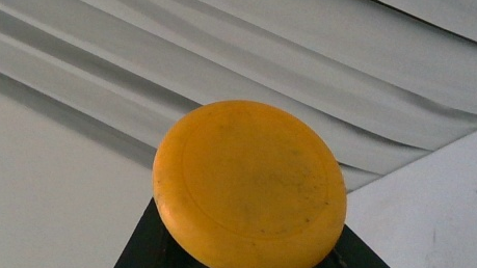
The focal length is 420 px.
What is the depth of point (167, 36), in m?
0.582
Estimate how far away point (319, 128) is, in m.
0.653
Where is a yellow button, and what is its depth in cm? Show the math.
Pixel: (249, 189)
Endpoints: (154, 191), (345, 191)
Size in pixels = 345 - 154 = 191 px
Real size ~ 3.5 cm
Depth = focal length * real size / size in pixels = 420 * 3.5 / 191 = 7.7 cm
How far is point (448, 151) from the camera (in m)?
0.591
